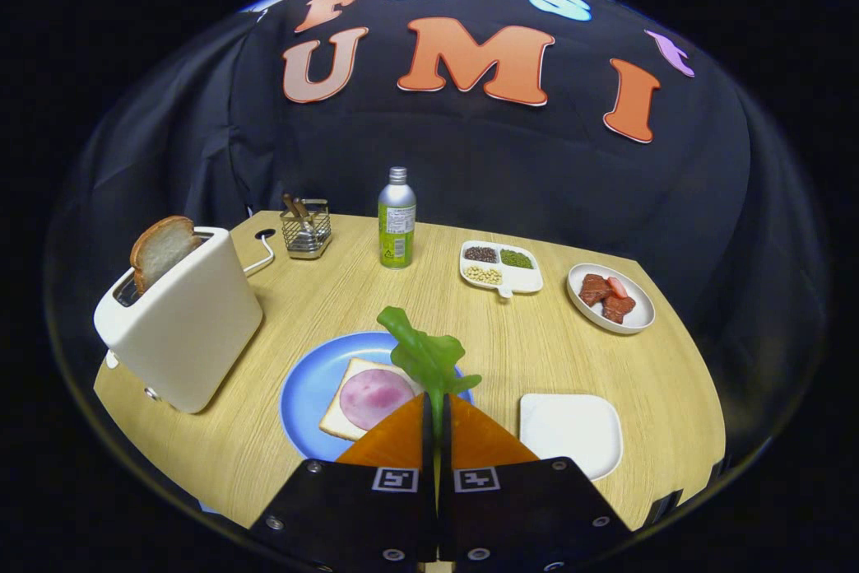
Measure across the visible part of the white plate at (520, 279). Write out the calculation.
Physical span ≈ 16.2 cm
Edges: (459, 263), (541, 277)
Span in pixels = √((541 - 459)² + (277 - 263)²) = 83 px
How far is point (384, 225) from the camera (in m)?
0.437
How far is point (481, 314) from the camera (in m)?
0.414
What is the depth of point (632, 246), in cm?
65.9
